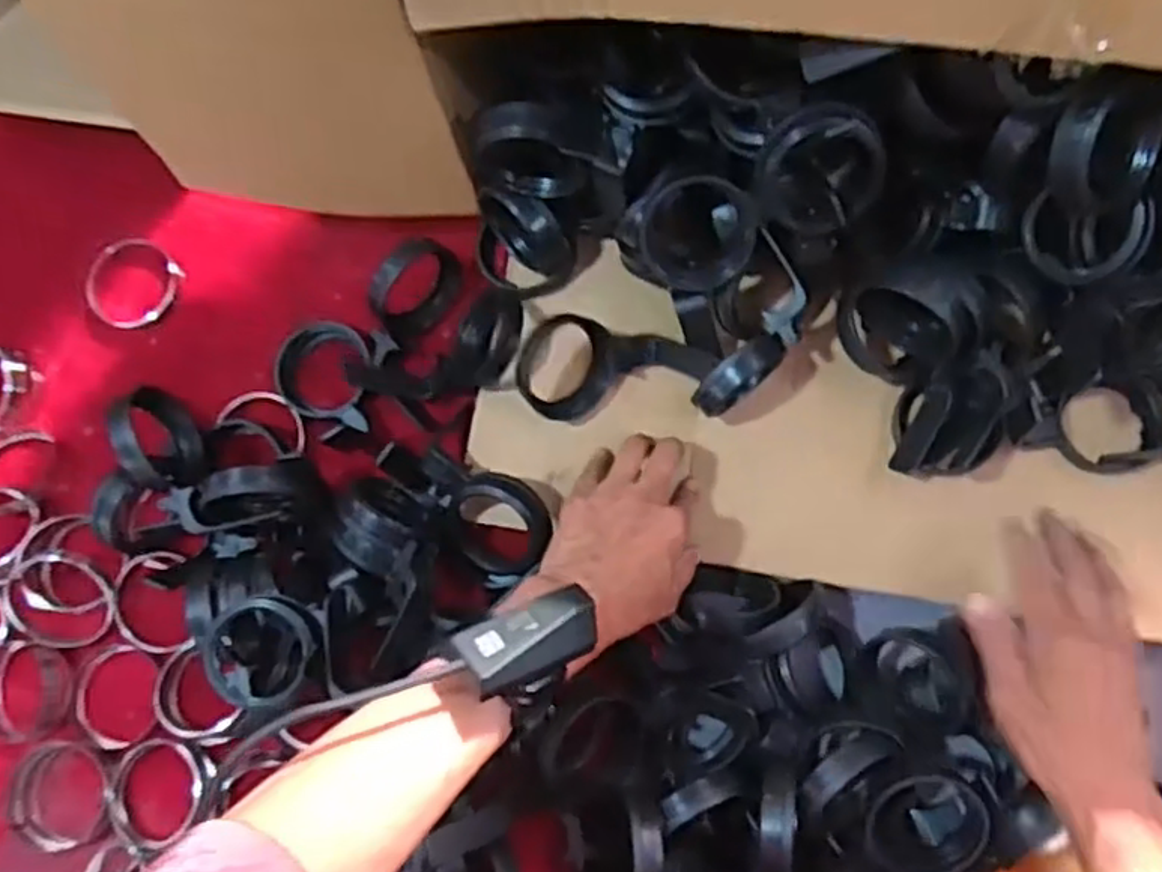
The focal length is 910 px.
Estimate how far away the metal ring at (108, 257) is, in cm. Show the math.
Edge pixels: (84, 281), (182, 281)
Physical span: about 7.7 cm
Span in the image = 182 - 84 = 98 px
Depth = focal length * physical span / span in the image = 910 * 7.7 / 98 = 71.5 cm
